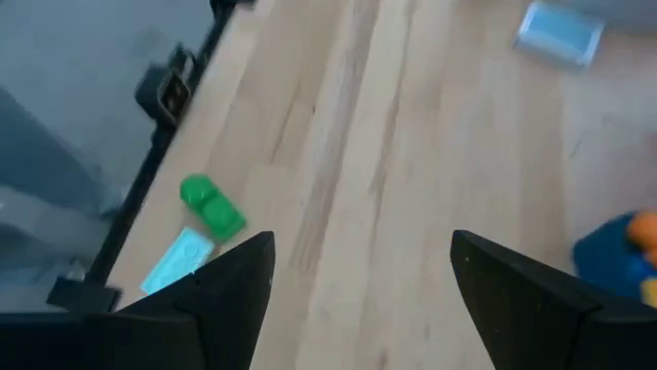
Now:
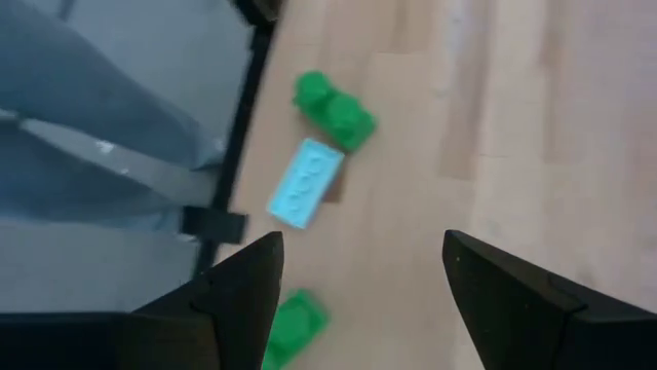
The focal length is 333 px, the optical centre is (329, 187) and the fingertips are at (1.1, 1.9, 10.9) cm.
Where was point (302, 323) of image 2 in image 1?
out of view
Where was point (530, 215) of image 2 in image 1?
[352, 305]
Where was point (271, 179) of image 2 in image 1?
[150, 259]
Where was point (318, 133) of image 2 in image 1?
[196, 224]
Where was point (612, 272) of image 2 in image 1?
[402, 357]
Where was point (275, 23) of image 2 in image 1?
[176, 127]
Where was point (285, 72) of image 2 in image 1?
[178, 170]
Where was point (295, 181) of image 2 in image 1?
[169, 264]
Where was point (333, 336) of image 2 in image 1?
out of view
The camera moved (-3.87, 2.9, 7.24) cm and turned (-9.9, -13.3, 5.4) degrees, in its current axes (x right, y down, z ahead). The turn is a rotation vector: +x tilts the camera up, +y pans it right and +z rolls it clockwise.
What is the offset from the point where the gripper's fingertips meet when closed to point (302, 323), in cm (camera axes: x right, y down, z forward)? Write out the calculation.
In image 1: out of view, so can't triangulate
Depth by eye ≈ 20.9 cm
Right of the camera = (x − centre x) × depth / focal length = (302 − 329) × 20.9 / 333 = -1.7 cm
Down from the camera = (y − centre y) × depth / focal length = (323 − 187) × 20.9 / 333 = 8.5 cm
Offset = (right, down, depth) − fingertips = (-1.7, 8.5, 20.9) − (1.1, 1.9, 10.9) = (-2.8, 6.6, 10.0) cm
Between the fingers? no
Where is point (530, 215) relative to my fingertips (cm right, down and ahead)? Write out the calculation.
In image 1: (352, 305)
Lens distortion: small
Corrected for the turn = (352, 305) rotated by (9.9, 13.3, -5.4) degrees = (438, 241)
Disparity in x = 438 − 530 = -92 px
Pixels from centre = 438 − 329 = 109 px
Depth = (focal length × move right − pixels from centre × move ahead) / disparity = (333 × (-3.87) − 109 × 7.24) / (-92) = (-1288.71 − 789.16) / (-92) = -2077.87 / (-92) = 22.6 cm
Right of the camera = (x − centre x) × depth / focal length = (530 − 329) × 22.6 / 333 = 13.6 cm
Down from the camera = (y − centre y) × depth / focal length = (215 − 187) × 22.6 / 333 = 1.9 cm
Offset = (right, down, depth) − fingertips = (13.6, 1.9, 22.6) − (1.1, 1.9, 10.9) = (12.5, 0.0, 11.7) cm
Between the fingers? no
